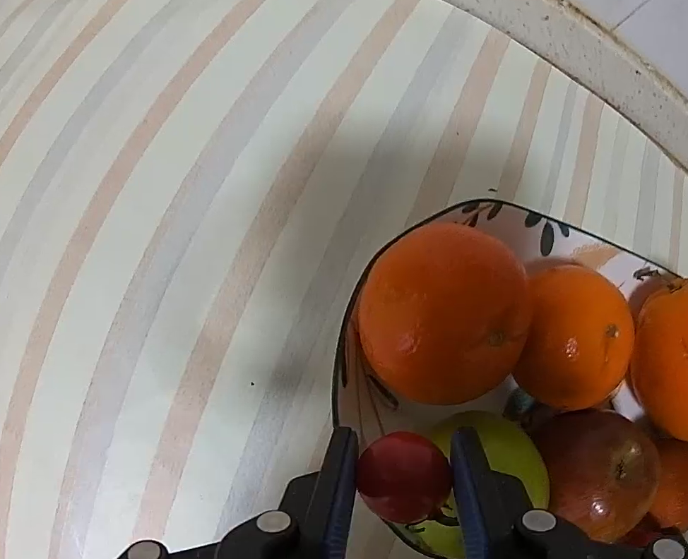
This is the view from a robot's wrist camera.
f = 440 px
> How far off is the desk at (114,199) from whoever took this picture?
About 18.0 cm.
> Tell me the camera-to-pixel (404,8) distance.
It's roughly 23.4 cm from the lens.
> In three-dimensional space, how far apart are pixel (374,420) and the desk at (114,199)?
Estimated: 15.1 cm.
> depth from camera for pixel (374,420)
Close to 15.4 cm.
